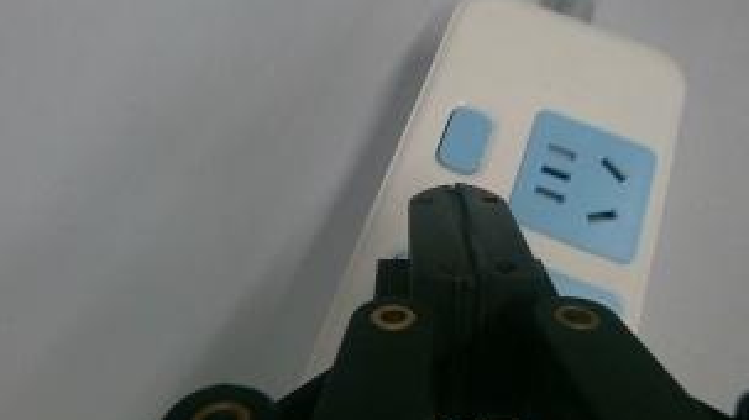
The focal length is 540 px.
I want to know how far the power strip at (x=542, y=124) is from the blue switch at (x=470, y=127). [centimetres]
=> About 2.0 centimetres
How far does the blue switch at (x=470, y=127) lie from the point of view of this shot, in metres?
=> About 0.143 metres
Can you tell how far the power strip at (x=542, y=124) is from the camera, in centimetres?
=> About 14.4 centimetres
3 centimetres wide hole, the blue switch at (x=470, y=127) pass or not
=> Yes
